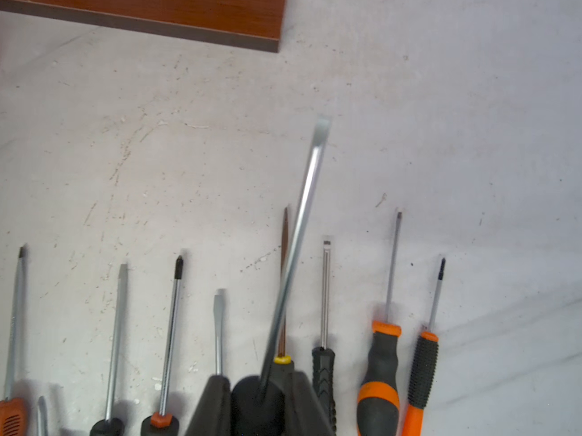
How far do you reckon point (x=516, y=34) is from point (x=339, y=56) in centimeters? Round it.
Approx. 14 centimeters.

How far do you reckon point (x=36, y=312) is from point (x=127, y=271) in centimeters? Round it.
Approx. 7 centimeters.

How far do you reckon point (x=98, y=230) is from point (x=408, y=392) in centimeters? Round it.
Approx. 25 centimeters.

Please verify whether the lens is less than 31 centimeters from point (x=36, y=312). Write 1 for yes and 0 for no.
1

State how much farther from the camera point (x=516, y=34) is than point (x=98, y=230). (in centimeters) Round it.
Approx. 5 centimeters.

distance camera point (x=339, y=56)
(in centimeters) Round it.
Approx. 24 centimeters.

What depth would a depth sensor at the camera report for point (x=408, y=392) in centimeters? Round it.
Approx. 22 centimeters.

